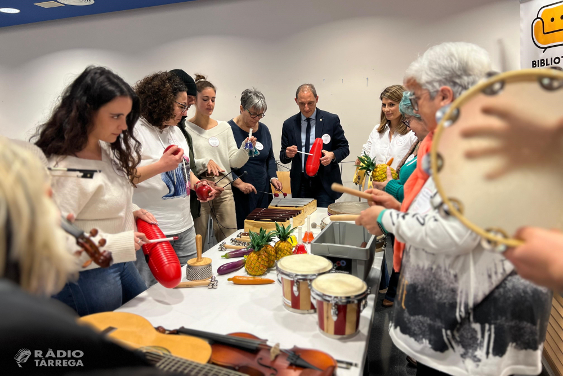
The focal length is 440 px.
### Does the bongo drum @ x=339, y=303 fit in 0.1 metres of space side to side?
no

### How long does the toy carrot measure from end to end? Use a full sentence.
The longest measurement of the toy carrot is around 0.17 metres.

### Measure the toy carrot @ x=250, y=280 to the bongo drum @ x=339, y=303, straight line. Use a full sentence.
A straight line from the toy carrot @ x=250, y=280 to the bongo drum @ x=339, y=303 would be 0.47 metres long.

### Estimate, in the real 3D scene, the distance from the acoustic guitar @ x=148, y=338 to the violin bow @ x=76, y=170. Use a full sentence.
Measured in 3D, the distance from the acoustic guitar @ x=148, y=338 to the violin bow @ x=76, y=170 is 0.56 metres.

